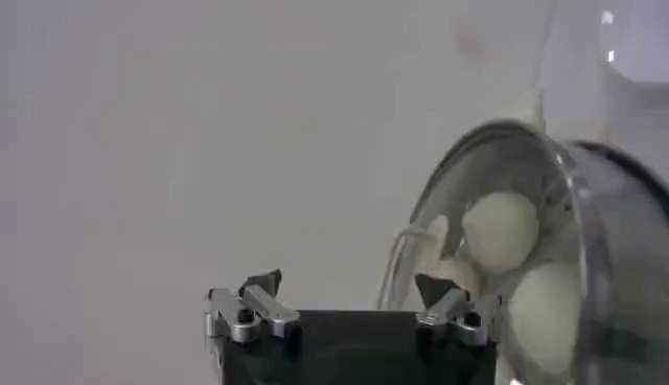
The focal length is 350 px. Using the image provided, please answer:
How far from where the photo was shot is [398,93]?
599 millimetres

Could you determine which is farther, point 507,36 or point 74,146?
point 507,36

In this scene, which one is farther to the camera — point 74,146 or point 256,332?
point 74,146

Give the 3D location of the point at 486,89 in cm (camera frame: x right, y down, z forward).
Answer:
(27.6, -18.5, 61.4)

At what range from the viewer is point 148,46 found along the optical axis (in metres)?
0.557

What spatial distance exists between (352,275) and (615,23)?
55.5 centimetres

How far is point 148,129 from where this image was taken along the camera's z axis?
56.2 centimetres

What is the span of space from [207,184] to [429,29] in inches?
18.31

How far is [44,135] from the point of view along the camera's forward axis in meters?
0.545

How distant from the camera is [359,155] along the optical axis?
59.7cm

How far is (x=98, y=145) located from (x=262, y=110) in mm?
271

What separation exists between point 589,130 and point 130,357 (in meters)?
0.797

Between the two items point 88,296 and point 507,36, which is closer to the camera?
point 88,296

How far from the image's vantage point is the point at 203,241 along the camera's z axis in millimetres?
576

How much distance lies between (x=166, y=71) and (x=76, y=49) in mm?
141

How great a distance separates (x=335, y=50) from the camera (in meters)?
0.585

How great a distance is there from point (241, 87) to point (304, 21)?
0.505 ft

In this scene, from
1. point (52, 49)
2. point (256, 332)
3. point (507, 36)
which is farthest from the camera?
point (507, 36)

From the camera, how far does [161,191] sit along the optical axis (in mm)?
566

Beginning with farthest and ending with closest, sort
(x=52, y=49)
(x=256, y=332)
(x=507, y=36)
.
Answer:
(x=507, y=36)
(x=52, y=49)
(x=256, y=332)

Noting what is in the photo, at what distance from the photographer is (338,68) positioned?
58.7 centimetres

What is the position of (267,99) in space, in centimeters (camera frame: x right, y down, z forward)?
(-10.9, -15.6, 57.7)

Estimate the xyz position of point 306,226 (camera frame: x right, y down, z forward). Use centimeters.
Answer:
(-4.4, 5.8, 60.1)
